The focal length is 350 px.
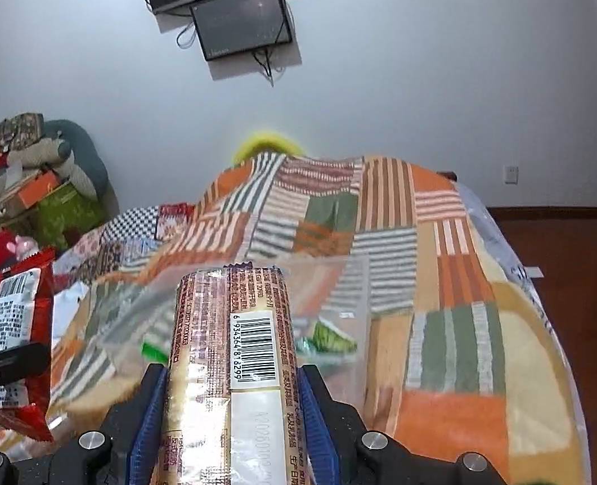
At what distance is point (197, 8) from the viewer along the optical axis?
1225 mm

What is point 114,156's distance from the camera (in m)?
1.659

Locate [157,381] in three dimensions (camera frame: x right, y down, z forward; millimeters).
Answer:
(-42, 42, 93)

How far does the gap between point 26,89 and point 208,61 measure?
114.1 centimetres

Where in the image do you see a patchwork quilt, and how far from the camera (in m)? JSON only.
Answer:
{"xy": [454, 311], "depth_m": 0.353}

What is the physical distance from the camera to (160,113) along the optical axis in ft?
5.082

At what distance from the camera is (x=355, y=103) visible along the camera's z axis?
1.498 metres

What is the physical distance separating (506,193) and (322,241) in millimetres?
1488

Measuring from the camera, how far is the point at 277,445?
8.1cm

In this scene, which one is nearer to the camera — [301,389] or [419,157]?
[301,389]

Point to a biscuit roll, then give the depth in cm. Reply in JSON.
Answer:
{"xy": [233, 413], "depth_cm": 8.7}

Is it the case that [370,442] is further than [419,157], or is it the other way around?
[419,157]

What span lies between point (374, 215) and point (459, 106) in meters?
1.154

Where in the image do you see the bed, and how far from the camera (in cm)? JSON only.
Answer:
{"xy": [465, 367], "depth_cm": 27.9}

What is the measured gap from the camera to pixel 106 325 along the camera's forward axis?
422 mm

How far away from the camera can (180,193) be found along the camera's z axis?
1.763 meters

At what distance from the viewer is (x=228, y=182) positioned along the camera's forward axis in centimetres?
91.7

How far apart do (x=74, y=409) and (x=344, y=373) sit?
0.234 meters

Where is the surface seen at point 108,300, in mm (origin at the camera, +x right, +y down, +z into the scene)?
(-291, 85, 475)

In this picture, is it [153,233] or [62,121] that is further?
[62,121]
